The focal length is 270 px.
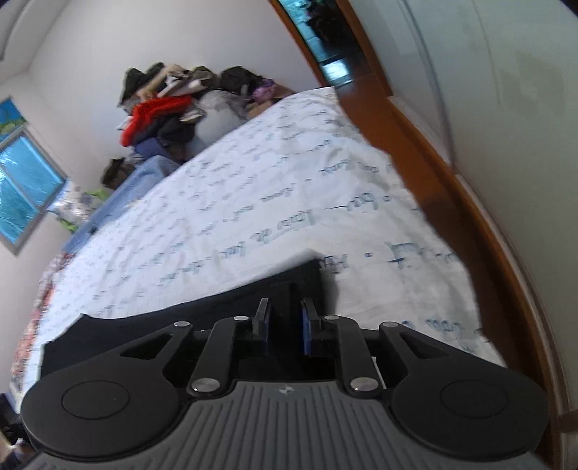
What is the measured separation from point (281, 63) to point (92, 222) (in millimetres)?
1984

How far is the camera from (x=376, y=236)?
8.11 inches

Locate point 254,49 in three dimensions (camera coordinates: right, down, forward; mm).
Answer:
(-280, -1694, 1909)

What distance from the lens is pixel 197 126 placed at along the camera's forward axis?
6.160 ft

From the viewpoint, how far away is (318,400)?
53 millimetres

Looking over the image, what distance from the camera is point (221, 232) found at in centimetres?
34.0

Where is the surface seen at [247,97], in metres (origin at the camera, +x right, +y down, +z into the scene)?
(-0.317, -1.187, 1.959)

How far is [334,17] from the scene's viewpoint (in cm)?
257.7

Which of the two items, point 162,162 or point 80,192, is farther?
point 80,192

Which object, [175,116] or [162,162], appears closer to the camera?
[162,162]

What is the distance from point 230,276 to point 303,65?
2.404 m

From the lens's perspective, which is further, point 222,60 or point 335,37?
point 335,37

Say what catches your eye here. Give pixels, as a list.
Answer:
- black pants [217, 307]

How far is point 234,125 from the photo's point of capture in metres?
1.909

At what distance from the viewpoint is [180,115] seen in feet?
6.061

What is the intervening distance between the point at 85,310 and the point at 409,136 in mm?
1334

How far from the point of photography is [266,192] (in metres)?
0.340

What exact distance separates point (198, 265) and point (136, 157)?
202.1 cm
